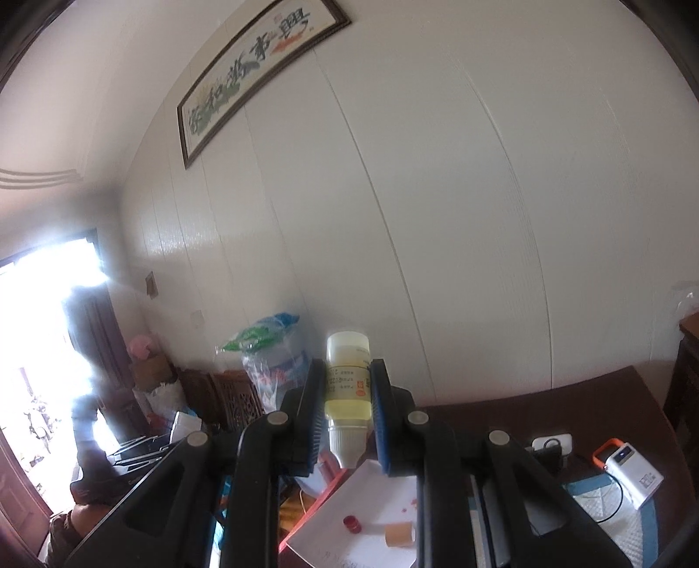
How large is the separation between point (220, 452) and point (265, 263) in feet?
3.320

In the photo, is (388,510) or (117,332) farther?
(117,332)

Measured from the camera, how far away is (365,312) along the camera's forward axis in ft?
2.797

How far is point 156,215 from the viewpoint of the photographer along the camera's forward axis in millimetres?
1473

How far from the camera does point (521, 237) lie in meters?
0.565

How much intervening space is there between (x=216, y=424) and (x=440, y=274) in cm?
157.3

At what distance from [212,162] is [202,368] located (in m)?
1.314

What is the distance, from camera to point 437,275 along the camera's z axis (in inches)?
27.79

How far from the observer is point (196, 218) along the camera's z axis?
1.202 metres

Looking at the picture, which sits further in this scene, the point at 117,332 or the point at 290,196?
the point at 117,332

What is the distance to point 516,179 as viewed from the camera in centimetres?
52.9

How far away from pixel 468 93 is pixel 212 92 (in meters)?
1.186

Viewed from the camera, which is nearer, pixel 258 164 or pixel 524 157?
pixel 524 157

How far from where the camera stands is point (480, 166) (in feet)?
1.858

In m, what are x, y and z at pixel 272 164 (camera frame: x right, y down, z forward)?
(-0.274, -0.475, 0.877)

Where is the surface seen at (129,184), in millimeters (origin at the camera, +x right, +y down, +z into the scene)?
(-2019, -1030, 1725)

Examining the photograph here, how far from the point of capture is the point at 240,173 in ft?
3.177
